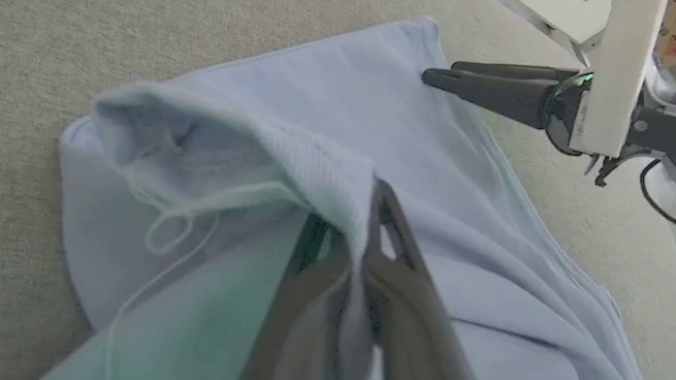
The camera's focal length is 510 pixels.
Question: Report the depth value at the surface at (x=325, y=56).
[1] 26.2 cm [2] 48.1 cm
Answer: 1

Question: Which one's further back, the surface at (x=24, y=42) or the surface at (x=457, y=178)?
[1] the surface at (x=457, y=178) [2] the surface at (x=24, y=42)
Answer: 1

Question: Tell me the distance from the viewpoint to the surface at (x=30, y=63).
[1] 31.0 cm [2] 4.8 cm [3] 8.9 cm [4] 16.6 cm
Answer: 4

